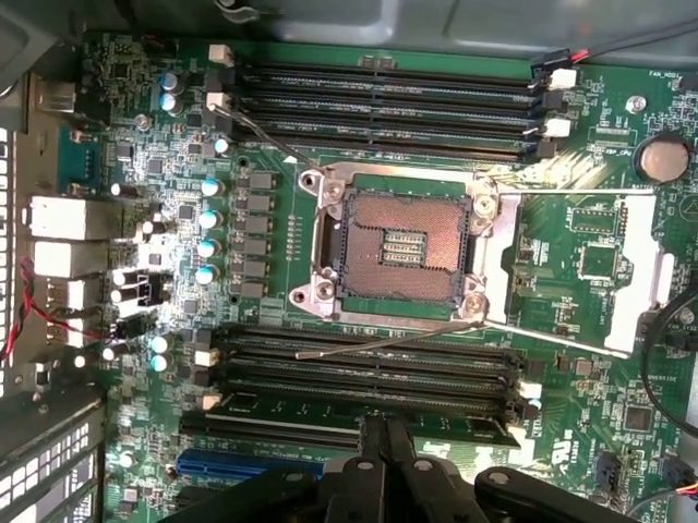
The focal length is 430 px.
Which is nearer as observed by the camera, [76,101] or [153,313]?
[76,101]

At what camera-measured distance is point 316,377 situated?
0.21 m

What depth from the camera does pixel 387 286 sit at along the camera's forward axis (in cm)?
20.5

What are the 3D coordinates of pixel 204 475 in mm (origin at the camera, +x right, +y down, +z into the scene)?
(-71, 103, 210)

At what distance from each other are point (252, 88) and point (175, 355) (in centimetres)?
13.5

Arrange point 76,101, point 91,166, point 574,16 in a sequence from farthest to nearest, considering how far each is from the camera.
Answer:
point 91,166 > point 76,101 > point 574,16

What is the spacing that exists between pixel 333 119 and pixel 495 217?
8.7 centimetres

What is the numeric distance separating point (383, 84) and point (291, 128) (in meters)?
0.05

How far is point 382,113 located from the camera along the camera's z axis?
0.20 metres

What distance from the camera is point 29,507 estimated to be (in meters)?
0.17

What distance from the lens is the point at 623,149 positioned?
0.20m

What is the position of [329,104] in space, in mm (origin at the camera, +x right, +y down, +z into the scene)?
(-8, -76, 200)

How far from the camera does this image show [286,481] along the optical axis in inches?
3.78

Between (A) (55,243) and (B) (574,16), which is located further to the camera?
(A) (55,243)

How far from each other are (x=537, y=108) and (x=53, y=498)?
10.83 inches

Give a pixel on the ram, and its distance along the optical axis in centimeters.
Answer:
(273, 414), 18.9 centimeters

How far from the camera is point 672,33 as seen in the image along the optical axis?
16.3 centimetres

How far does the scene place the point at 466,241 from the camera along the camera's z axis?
0.659 ft

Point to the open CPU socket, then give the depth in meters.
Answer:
(393,245), 0.204 meters
